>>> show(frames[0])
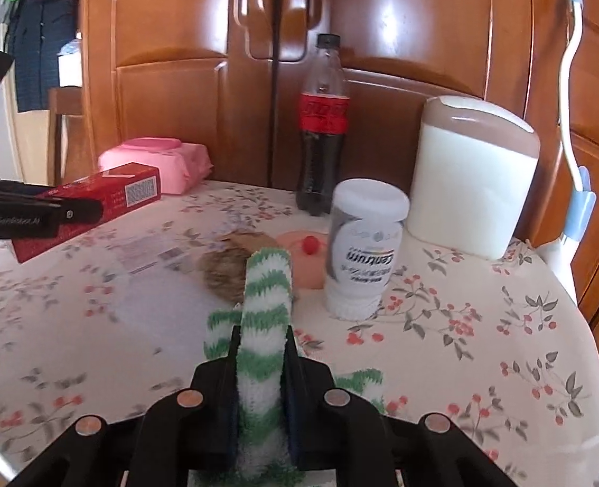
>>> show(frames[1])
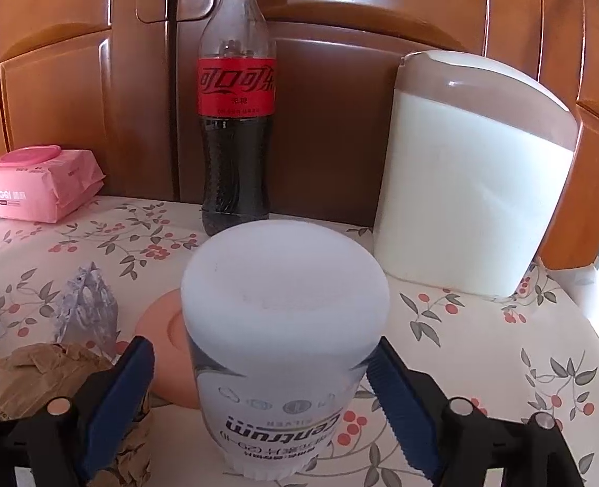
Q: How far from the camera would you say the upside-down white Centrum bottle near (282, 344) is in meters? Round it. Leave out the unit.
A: 0.07
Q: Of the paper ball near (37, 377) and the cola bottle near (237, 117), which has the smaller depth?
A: paper ball
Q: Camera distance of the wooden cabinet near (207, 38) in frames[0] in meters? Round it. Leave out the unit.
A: 0.43
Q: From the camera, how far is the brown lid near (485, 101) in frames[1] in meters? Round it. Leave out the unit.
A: 0.19
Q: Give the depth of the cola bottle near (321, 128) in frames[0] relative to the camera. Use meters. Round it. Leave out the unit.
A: 0.39
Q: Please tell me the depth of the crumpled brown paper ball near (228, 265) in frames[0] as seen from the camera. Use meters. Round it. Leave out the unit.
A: 0.24
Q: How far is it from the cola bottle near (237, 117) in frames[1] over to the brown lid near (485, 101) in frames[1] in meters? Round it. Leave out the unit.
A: 0.18
